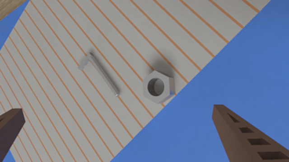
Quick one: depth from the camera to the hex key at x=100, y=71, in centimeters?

around 24.6 cm

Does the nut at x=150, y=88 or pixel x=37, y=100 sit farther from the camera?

pixel x=37, y=100

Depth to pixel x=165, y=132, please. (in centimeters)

around 21.6 cm

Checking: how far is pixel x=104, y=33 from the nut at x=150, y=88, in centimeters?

around 8.3 cm

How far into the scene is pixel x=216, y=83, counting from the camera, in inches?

around 7.7 in

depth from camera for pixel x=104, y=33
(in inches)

around 9.9 in

